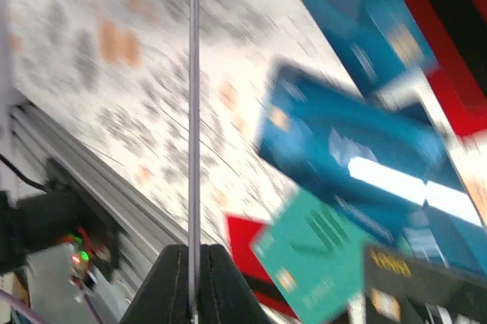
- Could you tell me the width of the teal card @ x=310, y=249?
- Around 5.1 cm
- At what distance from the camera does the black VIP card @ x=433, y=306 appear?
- Around 15.9 cm
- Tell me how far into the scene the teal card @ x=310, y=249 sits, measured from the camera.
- Around 20.7 cm
